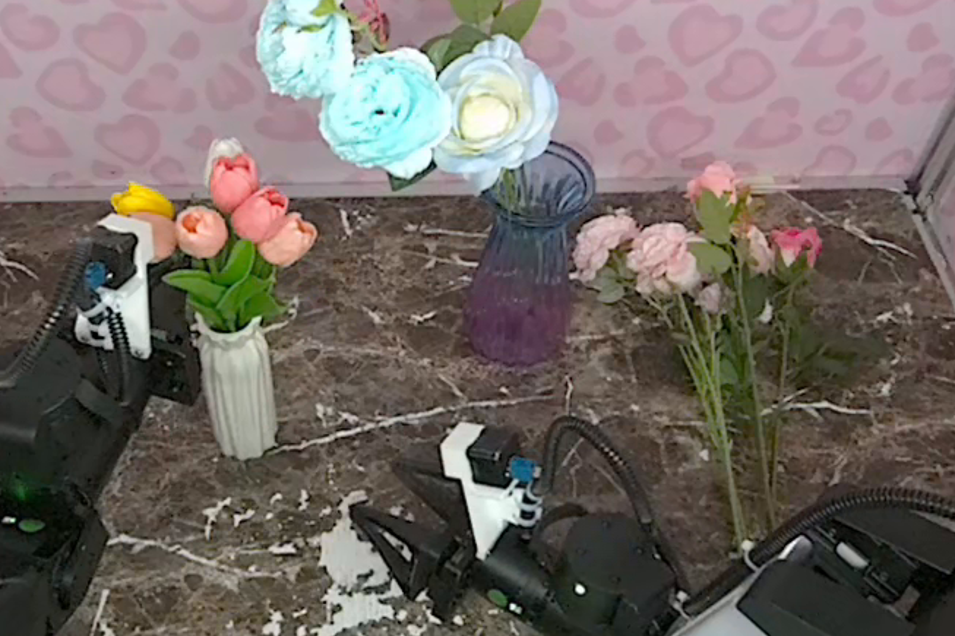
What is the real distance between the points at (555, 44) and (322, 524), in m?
0.542
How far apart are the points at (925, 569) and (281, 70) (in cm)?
43.4
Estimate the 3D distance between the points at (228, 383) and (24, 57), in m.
0.450
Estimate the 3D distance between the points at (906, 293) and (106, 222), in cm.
86.1
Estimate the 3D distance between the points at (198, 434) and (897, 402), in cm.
67.1
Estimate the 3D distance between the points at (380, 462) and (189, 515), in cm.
18.1
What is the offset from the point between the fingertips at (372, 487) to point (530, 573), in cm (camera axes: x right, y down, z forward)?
11.0, 4.9, -6.6
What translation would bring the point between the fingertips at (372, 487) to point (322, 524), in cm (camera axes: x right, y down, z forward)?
-4.2, 5.8, 13.6
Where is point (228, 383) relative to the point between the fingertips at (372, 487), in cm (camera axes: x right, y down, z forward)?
-11.9, -7.2, 8.4
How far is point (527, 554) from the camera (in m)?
0.781
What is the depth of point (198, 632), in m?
0.915
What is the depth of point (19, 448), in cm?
61.7
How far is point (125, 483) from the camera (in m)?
1.002
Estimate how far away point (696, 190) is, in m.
1.097
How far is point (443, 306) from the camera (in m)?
1.131
